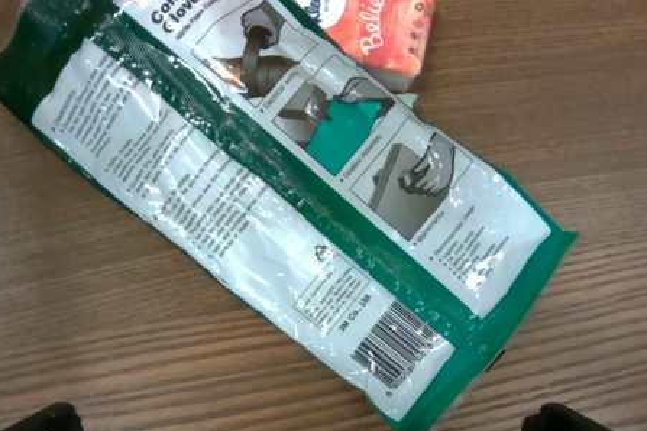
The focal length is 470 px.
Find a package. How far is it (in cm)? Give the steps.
Location: (385, 245)
Endpoints: (196, 259), (355, 66)
Size in the image = sqrt((355 - 196)**2 + (259 - 66)**2) = 250 px
True size ~ 12.0 cm
Depth = focal length * true size / size in the image = 470 * 12.0 / 250 = 22.6 cm
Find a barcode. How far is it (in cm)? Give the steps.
Location: (398, 342)
Endpoints: (372, 374), (418, 318)
Size in the image = sqrt((418 - 372)**2 + (374 - 318)**2) = 72 px
True size ~ 3.6 cm
Depth = focal length * true size / size in the image = 470 * 3.6 / 72 = 23.5 cm
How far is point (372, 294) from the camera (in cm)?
22.8
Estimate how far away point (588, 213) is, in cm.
28.8
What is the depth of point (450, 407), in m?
0.239
